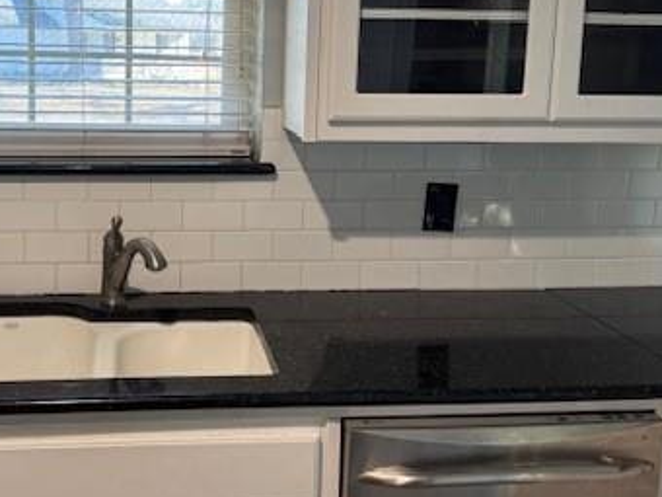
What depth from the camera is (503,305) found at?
2.15 meters

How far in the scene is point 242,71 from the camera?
2055 mm

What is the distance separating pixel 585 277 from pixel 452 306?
41cm

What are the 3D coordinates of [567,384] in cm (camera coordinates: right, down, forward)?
(43, 25, 166)

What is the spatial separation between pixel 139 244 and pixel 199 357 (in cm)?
30

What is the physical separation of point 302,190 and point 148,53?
1.66 feet

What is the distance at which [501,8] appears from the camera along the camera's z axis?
5.89 feet

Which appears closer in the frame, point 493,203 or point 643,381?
point 643,381

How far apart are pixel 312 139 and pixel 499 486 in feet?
2.47

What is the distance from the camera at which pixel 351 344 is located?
180 cm

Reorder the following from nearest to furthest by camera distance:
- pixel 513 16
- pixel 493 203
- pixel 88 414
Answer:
pixel 88 414, pixel 513 16, pixel 493 203

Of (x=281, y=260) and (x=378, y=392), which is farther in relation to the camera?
(x=281, y=260)

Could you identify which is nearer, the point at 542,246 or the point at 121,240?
the point at 121,240

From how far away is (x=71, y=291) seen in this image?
78.7 inches

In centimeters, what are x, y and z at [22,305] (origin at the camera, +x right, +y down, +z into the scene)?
(-72, 13, 191)

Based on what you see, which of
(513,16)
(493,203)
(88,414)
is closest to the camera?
(88,414)

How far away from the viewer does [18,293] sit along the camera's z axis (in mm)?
1972

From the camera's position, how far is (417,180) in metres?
2.15

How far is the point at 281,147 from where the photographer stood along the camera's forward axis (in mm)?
2052

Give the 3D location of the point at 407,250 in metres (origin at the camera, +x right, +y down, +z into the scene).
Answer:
(0.19, 0.00, 2.18)

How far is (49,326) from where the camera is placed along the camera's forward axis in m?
1.91

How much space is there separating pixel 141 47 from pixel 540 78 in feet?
3.02

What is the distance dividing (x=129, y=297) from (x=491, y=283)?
3.03 ft
